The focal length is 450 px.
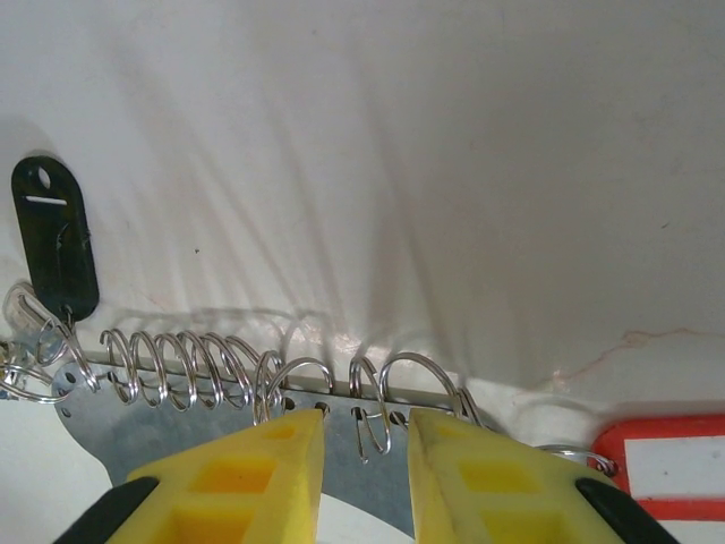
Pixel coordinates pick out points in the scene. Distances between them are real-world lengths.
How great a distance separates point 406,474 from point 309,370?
0.04 m

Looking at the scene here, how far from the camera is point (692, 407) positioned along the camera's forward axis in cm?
9.4

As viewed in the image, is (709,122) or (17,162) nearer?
(709,122)

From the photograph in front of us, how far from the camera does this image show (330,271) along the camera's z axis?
107mm

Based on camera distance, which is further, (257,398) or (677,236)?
(257,398)

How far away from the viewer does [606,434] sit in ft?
0.33

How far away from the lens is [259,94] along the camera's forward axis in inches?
3.82

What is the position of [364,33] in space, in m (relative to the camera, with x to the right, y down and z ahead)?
(0.001, -0.047, 0.087)

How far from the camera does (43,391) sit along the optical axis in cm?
15.5

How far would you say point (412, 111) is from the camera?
8.9 centimetres

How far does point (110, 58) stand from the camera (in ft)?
0.34

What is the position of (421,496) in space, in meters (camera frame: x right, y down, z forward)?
(0.011, 0.038, 0.076)

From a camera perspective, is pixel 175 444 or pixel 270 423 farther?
pixel 175 444

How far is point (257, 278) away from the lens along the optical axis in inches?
4.46

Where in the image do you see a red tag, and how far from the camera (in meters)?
(670, 465), 0.099 meters

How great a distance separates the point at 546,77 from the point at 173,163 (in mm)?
85

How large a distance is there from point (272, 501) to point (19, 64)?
0.12 metres

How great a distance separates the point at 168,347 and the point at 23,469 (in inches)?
4.21
